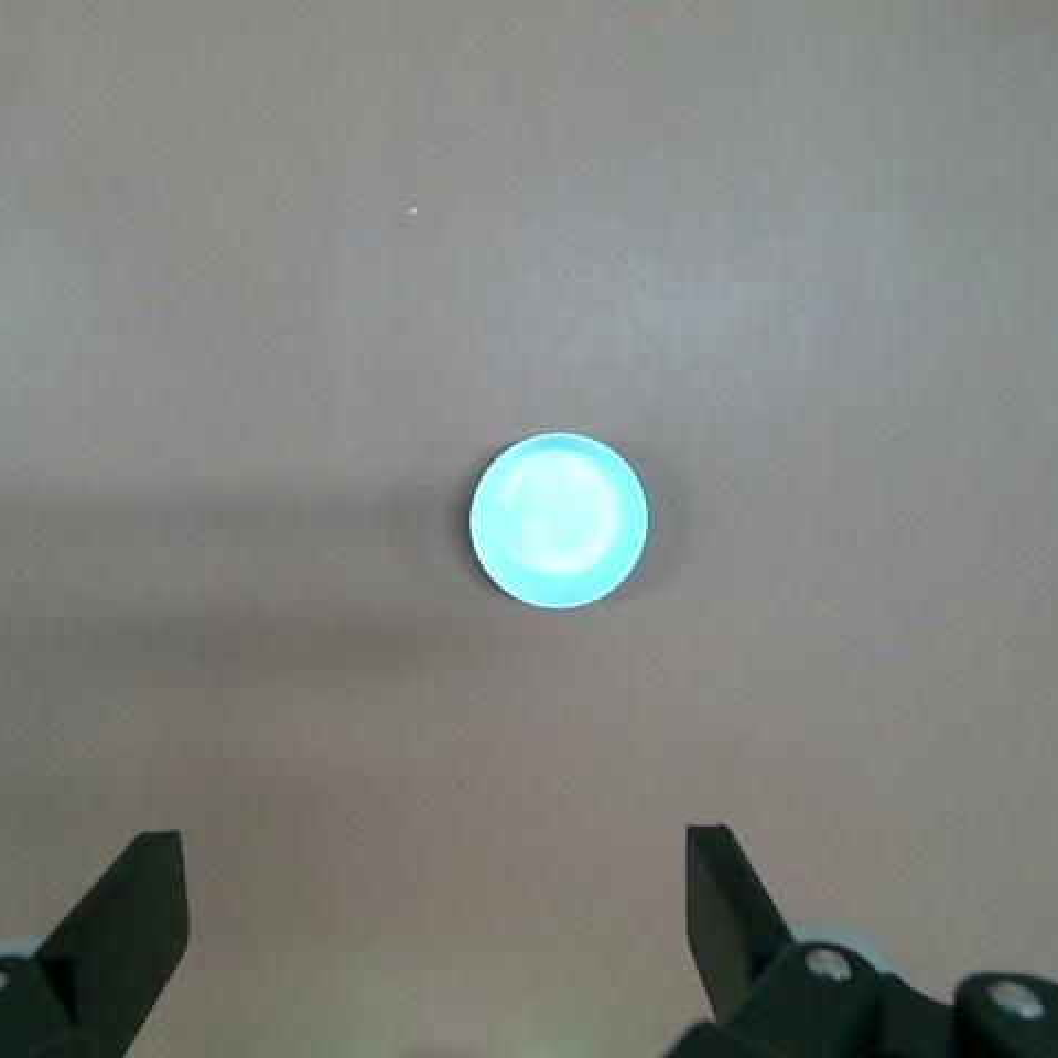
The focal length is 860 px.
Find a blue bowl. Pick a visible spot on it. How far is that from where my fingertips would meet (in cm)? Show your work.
Where the fingertips would meet: at (436, 843), depth ≈ 16.4 cm
Blue bowl: at (558, 521), depth ≈ 62.2 cm
Ahead = object depth − fingertip depth = 62.2 − 16.4 = 45.8 cm
Right of the fingertips ≈ 5.9 cm
Down from the fingertips ≈ -6.8 cm
Straight-line distance = √(ahead² + right² + down²) = √(45.8² + 5.9² + (-6.8)²) = 46.7 cm
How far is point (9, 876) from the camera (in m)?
0.689
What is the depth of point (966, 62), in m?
0.567
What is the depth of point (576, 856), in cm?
67.0
